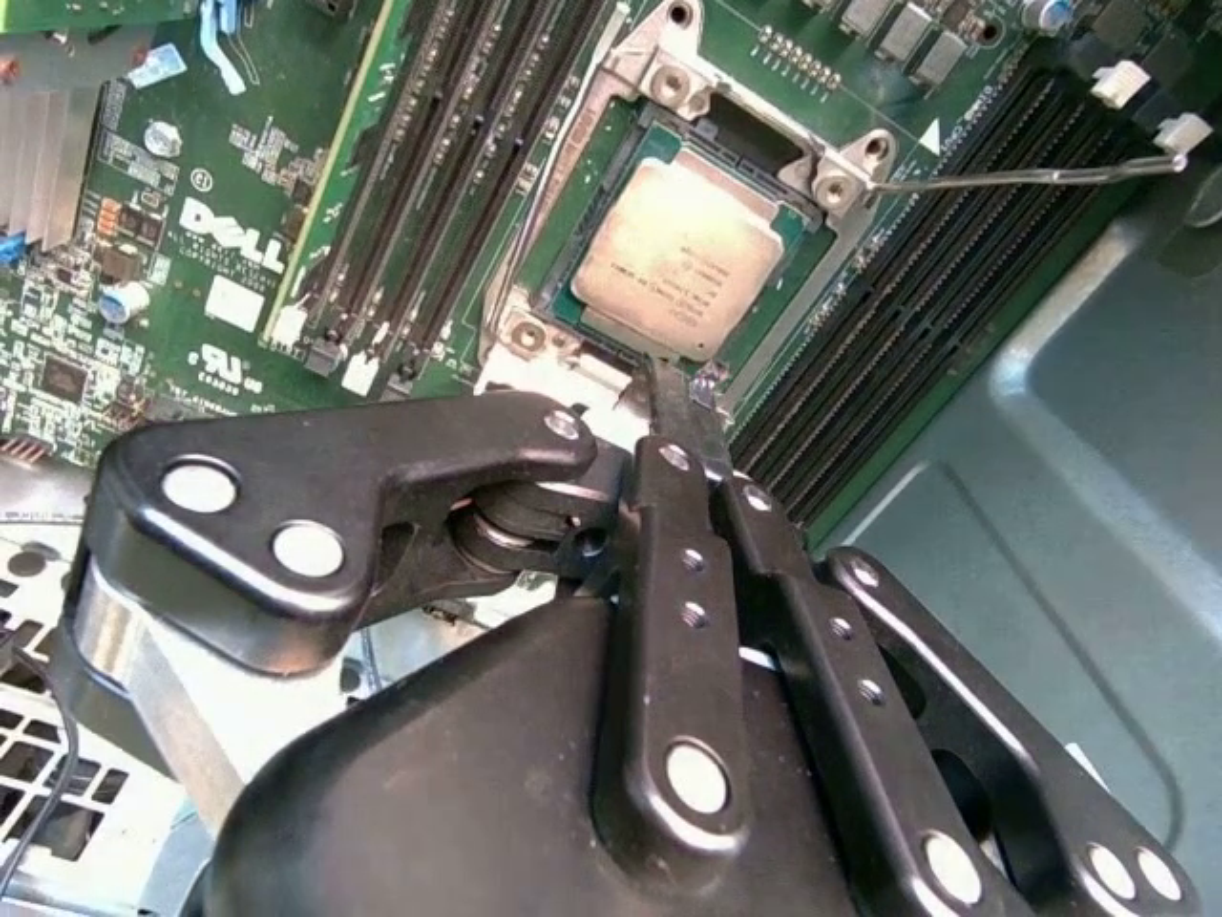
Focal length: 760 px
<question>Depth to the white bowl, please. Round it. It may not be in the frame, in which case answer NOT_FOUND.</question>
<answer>NOT_FOUND</answer>
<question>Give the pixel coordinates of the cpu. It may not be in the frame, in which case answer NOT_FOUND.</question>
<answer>(673, 268)</answer>
